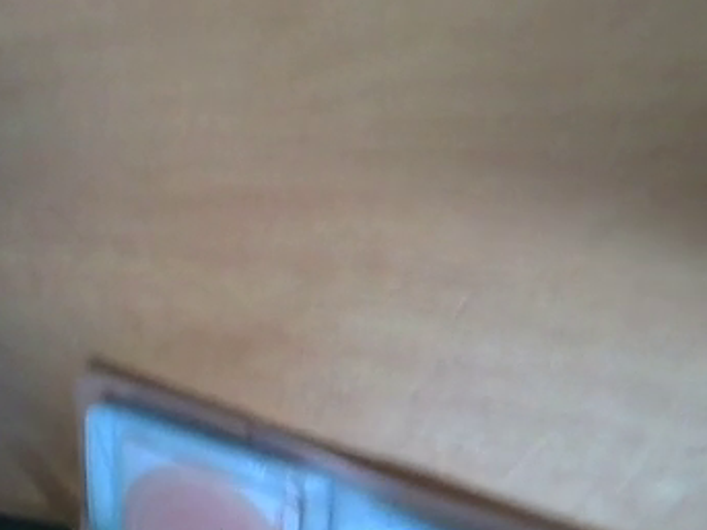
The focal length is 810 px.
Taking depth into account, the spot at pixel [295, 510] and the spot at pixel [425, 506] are 3.1 centimeters apart.
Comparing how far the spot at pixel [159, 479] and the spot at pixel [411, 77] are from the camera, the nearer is the spot at pixel [411, 77].
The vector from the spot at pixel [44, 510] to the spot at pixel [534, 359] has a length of 17.3 centimeters.
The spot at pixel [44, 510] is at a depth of 24.8 centimeters.
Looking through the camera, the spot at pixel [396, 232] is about 16.5 centimeters away.
